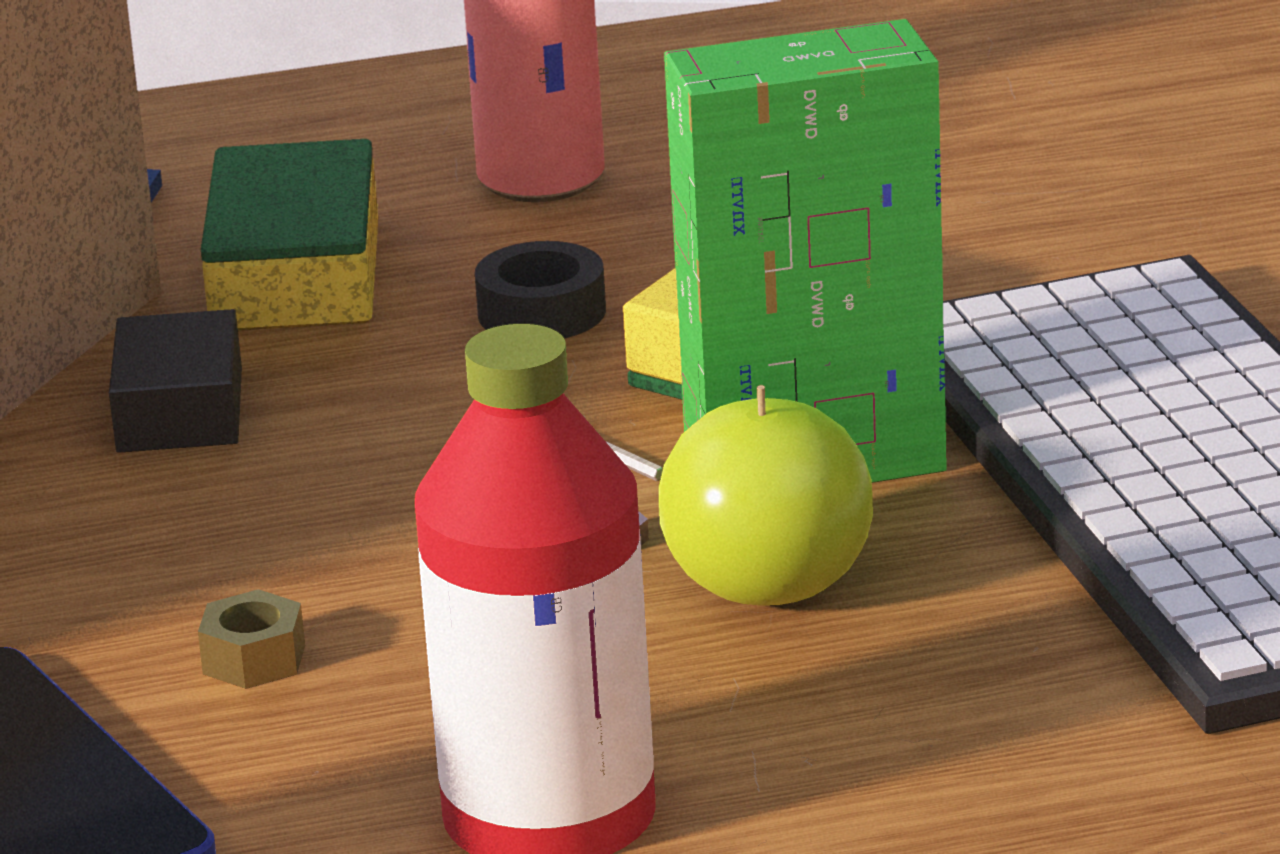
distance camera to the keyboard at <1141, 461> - 1.48 metres
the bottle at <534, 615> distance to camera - 1.26 metres
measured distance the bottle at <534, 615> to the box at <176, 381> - 0.33 metres
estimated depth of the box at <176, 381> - 1.55 metres
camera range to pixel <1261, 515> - 1.45 metres
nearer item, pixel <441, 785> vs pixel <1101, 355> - Pixel <441, 785>
